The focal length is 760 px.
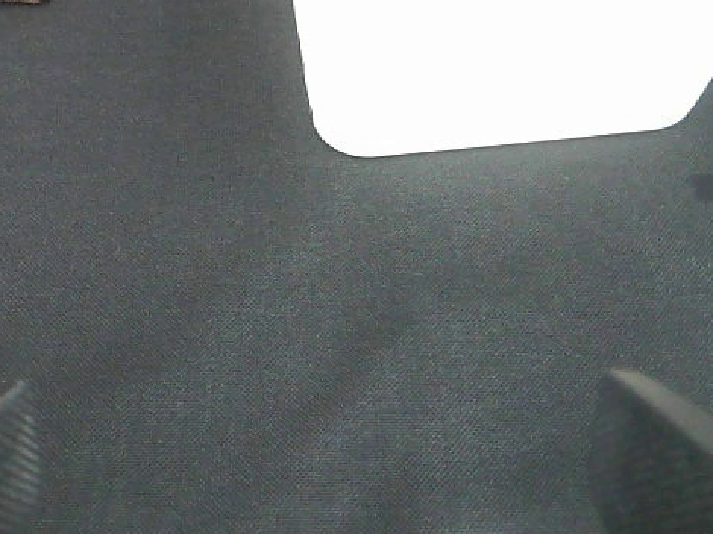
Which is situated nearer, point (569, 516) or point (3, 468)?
point (3, 468)

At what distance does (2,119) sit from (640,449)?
1.408 feet

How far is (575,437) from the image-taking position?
0.35 metres

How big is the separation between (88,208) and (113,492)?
156 millimetres

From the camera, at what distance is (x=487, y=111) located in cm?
40.5

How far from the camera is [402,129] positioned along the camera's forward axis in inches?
16.20

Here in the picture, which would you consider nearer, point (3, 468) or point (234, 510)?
point (3, 468)

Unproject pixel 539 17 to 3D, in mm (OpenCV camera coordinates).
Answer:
(82, -112, 343)

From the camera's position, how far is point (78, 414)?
345 millimetres

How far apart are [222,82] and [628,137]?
0.24 metres

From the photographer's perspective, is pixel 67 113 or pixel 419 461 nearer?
pixel 419 461

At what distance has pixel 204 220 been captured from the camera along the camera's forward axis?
40.5cm

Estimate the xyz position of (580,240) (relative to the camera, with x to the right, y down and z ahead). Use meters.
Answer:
(0.117, -0.014, 0.408)

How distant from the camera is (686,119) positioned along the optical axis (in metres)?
0.45

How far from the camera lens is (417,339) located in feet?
1.23

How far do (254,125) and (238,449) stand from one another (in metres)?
0.20

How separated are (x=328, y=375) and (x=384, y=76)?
0.484 ft

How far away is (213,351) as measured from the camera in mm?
365

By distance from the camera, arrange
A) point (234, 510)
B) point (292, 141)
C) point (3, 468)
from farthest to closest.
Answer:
point (292, 141) → point (234, 510) → point (3, 468)

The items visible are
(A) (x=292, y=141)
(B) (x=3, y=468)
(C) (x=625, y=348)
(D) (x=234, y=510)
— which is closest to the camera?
(B) (x=3, y=468)

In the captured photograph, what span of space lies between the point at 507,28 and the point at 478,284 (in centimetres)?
12.6

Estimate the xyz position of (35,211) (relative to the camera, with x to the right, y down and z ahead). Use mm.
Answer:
(-174, -30, 403)

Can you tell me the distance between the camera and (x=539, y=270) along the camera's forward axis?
0.40m
